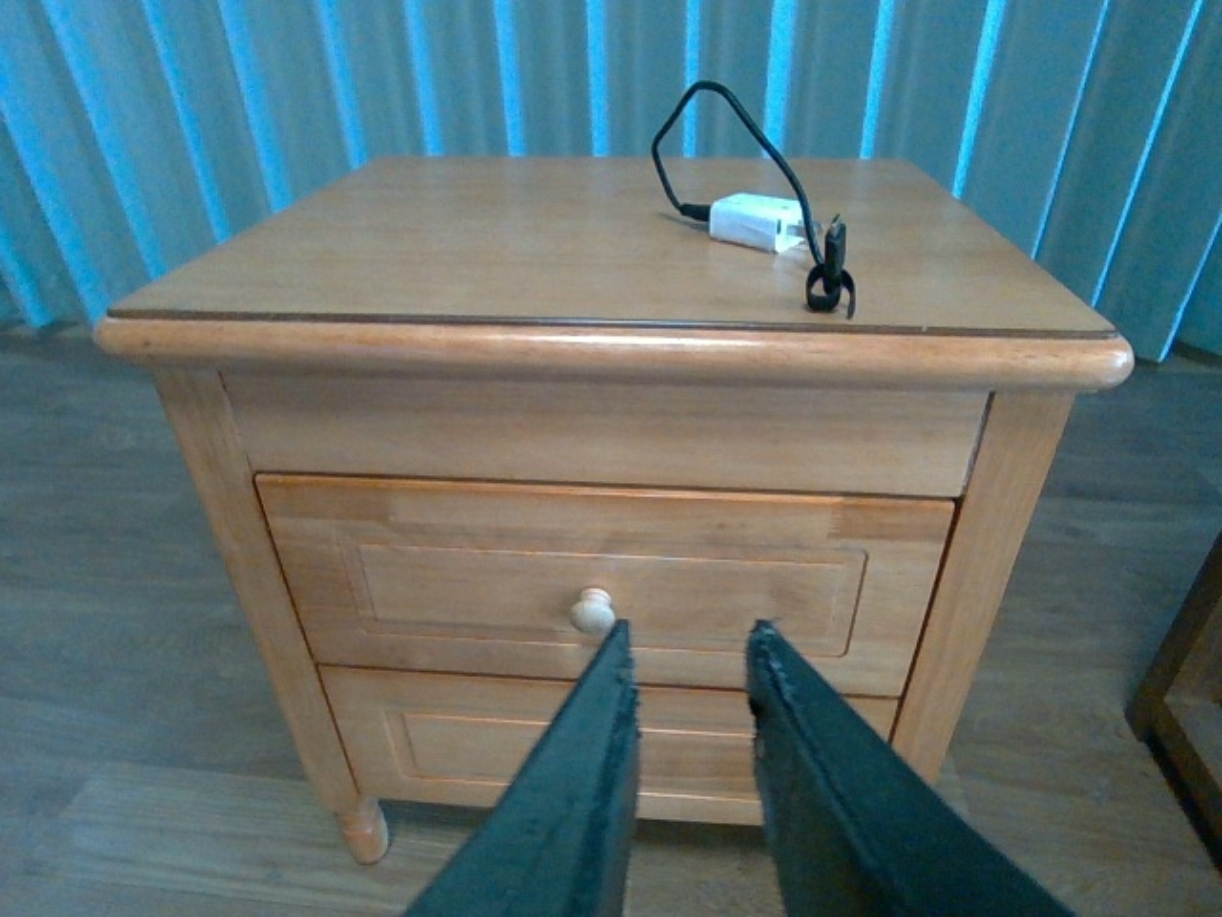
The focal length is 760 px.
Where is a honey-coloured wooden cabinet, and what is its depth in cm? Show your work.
Pixel: (611, 402)
Edges: (213, 528), (1059, 442)
Span in the image = √((1059 - 213)² + (528 - 442)²) = 850 px
Physical span ≈ 44.6 cm
Distance from the camera = focal length × physical span / span in the image = 760 × 44.6 / 850 = 39.9 cm
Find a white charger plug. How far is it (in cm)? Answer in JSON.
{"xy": [758, 224], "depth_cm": 42.8}
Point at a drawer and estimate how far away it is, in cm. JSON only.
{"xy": [608, 583], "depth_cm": 42.7}
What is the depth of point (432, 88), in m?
1.257
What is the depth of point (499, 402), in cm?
37.0
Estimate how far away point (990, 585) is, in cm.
40.6
